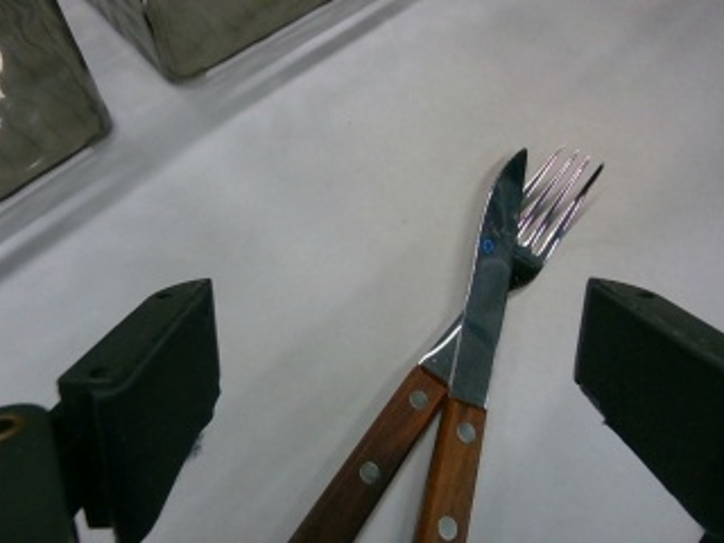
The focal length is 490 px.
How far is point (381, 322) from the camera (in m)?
0.174
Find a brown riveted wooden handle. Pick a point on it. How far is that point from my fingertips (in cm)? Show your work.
Where the fingertips would meet: at (401, 304), depth ≈ 11.4 cm
Brown riveted wooden handle: at (333, 521), depth ≈ 14.1 cm
Forward = object depth - fingertip depth = 14.1 - 11.4 = 2.7 cm
Right of the fingertips ≈ -1.7 cm
Down from the fingertips ≈ 6.4 cm
Total distance = √(forward² + right² + down²) = √(2.7² + (-1.7)² + 6.4²) = 7.2 cm
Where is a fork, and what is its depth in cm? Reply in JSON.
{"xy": [555, 191], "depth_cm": 20.5}
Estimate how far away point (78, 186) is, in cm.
18.2
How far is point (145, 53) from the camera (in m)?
0.202
